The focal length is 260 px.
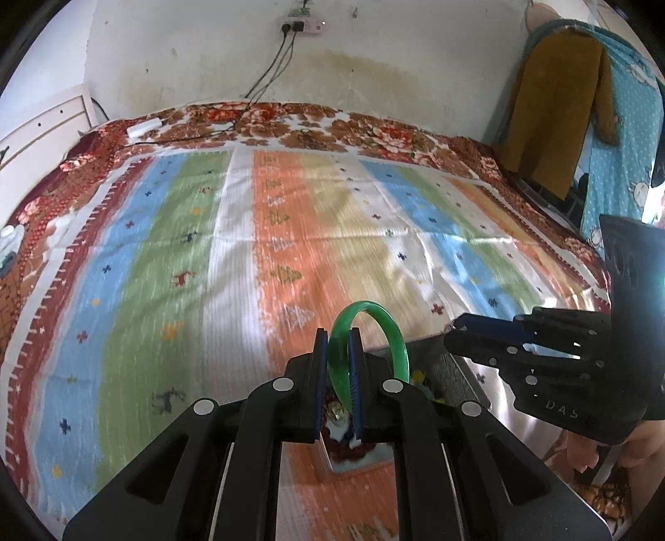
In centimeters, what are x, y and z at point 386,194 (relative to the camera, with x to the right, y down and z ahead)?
(11.7, -19.2, 58.1)

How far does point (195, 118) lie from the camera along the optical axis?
2.395 ft

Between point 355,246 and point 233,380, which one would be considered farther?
point 355,246

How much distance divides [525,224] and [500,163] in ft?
1.505

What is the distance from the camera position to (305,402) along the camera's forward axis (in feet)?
0.240

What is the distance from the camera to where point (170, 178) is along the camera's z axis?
1.512 feet

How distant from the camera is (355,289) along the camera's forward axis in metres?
0.343

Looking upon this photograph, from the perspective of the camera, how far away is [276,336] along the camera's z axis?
26.4 cm

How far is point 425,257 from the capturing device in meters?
0.424

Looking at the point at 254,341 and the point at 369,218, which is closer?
the point at 254,341

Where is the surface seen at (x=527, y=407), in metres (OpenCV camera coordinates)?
(0.092, 0.064, 0.085)

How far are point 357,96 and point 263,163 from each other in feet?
2.189

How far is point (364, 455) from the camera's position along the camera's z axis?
185 millimetres

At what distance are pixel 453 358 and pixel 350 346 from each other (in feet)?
0.509

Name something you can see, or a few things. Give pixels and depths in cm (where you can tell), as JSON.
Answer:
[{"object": "green bangle", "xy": [390, 328]}, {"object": "striped bedspread", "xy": [290, 217], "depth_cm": 43.5}]

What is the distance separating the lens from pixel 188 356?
0.701 feet

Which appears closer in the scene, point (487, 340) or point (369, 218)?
point (487, 340)

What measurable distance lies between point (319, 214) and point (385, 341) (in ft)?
0.883
